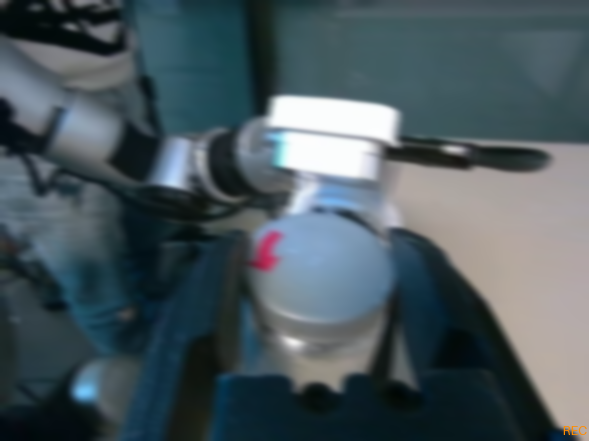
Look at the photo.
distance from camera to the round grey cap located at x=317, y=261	12 cm
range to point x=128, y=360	51 cm
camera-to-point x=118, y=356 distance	51 cm
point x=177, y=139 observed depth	32 cm
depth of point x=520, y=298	39 cm
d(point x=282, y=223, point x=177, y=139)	22 cm
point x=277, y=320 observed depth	11 cm
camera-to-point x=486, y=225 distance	49 cm
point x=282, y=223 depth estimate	13 cm
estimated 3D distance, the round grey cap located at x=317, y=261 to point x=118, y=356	49 cm
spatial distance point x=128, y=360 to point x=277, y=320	48 cm
